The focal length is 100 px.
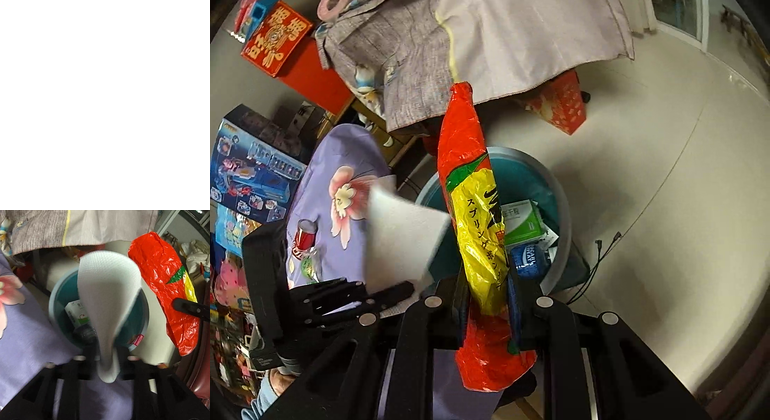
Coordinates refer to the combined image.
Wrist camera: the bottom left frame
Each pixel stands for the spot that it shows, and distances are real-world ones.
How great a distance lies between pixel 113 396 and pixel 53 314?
0.179 meters

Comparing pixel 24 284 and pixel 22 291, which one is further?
pixel 24 284

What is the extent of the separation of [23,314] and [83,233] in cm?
39.3

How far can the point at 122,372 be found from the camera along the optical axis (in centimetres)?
6.7

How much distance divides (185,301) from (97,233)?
40.5cm

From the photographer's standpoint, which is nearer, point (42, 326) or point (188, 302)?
point (188, 302)

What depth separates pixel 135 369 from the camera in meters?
0.064

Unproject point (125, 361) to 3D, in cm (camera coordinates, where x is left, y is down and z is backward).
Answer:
(-1.7, 3.8, -7.5)

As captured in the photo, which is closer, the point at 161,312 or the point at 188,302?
the point at 188,302

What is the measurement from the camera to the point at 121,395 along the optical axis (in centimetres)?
11.5

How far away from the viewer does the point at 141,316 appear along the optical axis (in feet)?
0.808

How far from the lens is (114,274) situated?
0.083 meters

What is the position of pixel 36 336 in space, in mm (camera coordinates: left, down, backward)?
(92, 28, -107)

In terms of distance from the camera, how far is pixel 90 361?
0.073m

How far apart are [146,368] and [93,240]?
45.0 centimetres

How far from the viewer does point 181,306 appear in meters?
0.105

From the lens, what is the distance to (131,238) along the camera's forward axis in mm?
367

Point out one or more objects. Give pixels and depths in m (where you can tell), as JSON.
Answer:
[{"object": "white paper towel", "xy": [108, 294], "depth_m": 0.085}, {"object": "wrapper", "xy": [165, 279]}, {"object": "teal bin", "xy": [54, 300], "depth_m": 0.188}, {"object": "maroon seat", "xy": [206, 355]}, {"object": "purple flowered cloth", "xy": [11, 323]}]
